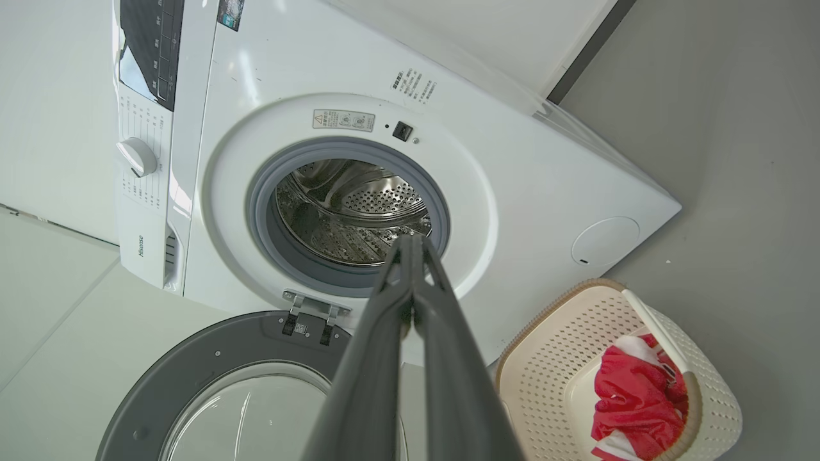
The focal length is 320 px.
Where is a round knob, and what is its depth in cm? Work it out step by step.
Location: (138, 157)
Opposite edges: (128, 139), (146, 175)
Apparent size = √((146 − 128)² + (175 − 139)²) = 40 px
Real size ≈ 5.3 cm
Depth = focal length × real size ÷ apparent size = 320 × 5.3 ÷ 40 = 42.4 cm
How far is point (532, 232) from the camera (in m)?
0.521
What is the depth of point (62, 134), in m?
1.109
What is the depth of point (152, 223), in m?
0.527
